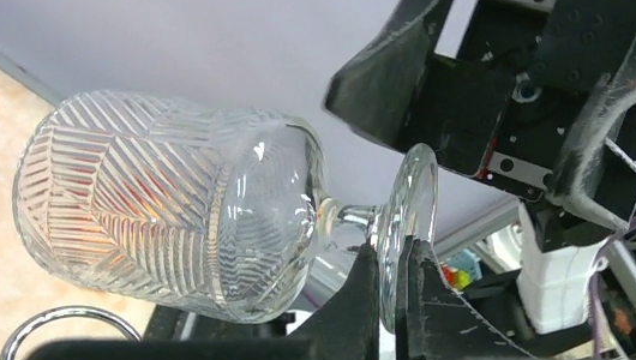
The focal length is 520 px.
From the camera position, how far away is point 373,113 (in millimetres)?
202

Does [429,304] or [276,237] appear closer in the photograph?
[429,304]

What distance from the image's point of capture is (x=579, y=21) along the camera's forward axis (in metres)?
0.210

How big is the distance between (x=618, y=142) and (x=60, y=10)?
66.8cm

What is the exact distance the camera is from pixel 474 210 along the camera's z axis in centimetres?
78.3

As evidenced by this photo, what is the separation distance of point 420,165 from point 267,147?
1.69 inches

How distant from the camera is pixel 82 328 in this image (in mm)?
553

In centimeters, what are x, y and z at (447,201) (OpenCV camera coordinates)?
(19.8, 3.2, 77.7)

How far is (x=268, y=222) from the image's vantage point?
143mm

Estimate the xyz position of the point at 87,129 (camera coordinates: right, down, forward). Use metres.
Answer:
(-0.065, -0.015, 0.160)

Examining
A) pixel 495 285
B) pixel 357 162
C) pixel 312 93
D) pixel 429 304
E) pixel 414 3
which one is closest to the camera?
pixel 429 304

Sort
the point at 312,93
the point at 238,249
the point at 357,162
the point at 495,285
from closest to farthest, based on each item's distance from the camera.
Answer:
the point at 238,249
the point at 495,285
the point at 312,93
the point at 357,162

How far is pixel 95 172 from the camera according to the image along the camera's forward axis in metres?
0.150

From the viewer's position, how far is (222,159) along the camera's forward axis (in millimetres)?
141

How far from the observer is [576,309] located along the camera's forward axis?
1.538 feet

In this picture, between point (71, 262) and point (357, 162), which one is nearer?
point (71, 262)

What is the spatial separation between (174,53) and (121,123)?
0.565 m

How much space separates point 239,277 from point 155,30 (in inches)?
23.62

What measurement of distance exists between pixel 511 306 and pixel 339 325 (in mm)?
502

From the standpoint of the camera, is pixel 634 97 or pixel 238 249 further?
pixel 634 97

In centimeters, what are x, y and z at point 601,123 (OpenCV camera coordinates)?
(8.9, -1.8, 15.1)

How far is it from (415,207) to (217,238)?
52mm

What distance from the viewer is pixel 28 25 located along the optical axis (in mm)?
693
